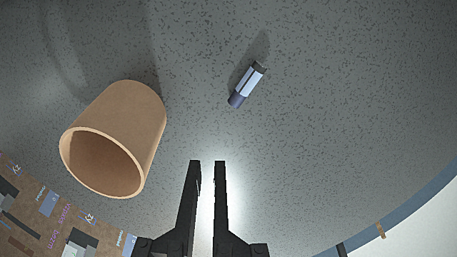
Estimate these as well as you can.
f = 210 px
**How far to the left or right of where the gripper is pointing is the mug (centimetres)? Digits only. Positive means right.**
-6.6

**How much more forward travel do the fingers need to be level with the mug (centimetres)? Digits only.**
3.3

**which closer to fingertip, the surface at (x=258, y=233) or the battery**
battery

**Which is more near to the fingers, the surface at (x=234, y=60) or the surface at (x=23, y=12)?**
surface at (x=234, y=60)

